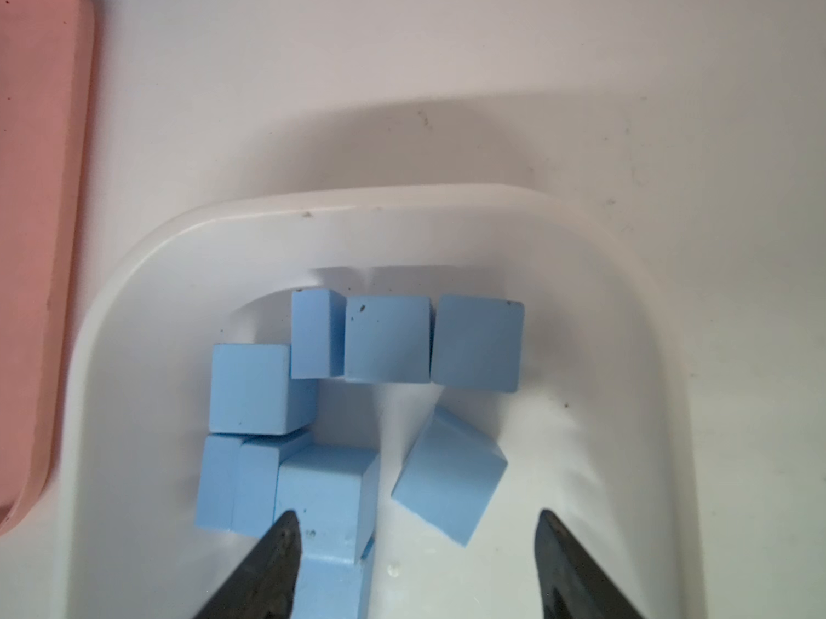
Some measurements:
> If the gripper is at the image centre, which way, left or right, must it move in the image to reach the blue cube at x=258, y=404?
left
> If the image is turned a quarter turn clockwise, does the light blue block at x=455, y=463 end up lower or higher than the blue cube at x=258, y=404?
lower
